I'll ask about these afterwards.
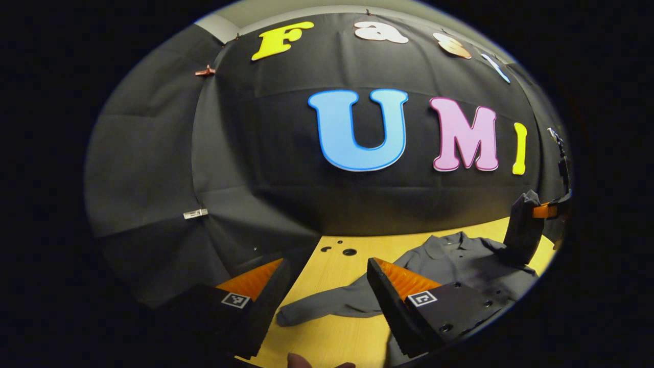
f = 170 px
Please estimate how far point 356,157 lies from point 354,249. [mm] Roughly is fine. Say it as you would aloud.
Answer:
three hundred eighty-seven millimetres
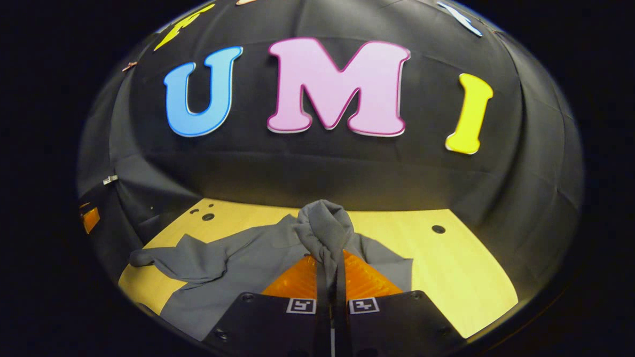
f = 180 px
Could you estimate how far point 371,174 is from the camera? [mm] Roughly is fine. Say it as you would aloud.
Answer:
four hundred ninety-one millimetres
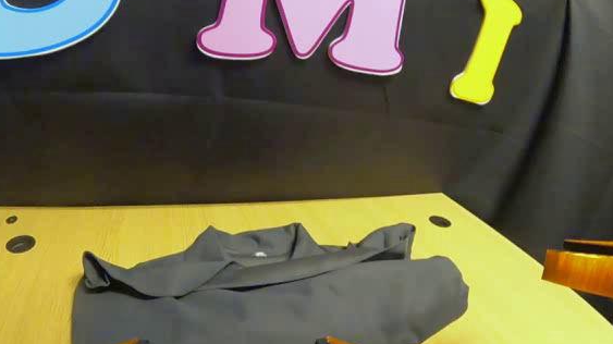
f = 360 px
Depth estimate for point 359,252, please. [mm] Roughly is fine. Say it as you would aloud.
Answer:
five hundred twenty-six millimetres
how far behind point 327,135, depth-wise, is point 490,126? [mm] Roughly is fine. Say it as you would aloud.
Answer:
one hundred fifty-two millimetres
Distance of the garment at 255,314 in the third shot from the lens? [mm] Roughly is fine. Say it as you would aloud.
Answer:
three hundred seventy-three millimetres
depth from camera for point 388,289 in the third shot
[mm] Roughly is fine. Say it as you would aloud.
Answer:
four hundred fifty-two millimetres
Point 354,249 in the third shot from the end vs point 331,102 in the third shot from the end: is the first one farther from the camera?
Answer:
yes
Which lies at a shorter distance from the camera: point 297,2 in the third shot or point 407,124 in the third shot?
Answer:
point 297,2 in the third shot
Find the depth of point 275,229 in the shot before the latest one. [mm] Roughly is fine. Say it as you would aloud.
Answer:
four hundred eighty-three millimetres
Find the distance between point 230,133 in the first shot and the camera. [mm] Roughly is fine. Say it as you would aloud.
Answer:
five hundred thirty-two millimetres
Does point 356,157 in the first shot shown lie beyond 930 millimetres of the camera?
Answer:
no
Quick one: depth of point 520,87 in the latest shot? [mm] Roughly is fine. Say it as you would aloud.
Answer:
seven hundred sixty-six millimetres
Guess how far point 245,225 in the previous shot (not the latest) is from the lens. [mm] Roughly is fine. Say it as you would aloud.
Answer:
five hundred four millimetres
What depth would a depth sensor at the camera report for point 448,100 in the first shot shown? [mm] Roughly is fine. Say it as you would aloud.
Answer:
three hundred ninety-seven millimetres
